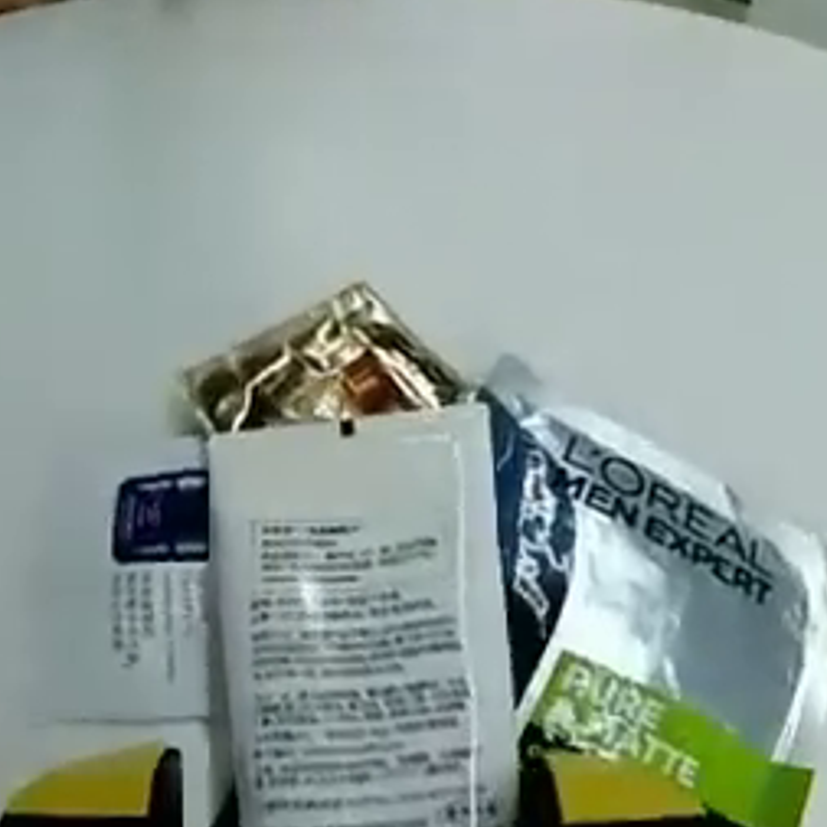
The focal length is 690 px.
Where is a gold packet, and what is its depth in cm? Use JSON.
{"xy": [335, 354], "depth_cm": 17.4}
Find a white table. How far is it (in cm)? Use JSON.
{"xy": [792, 194], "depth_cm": 26.0}
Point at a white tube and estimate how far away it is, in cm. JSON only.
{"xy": [367, 753], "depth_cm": 10.7}
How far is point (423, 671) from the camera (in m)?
0.12
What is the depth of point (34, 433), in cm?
15.9
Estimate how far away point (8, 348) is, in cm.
17.2
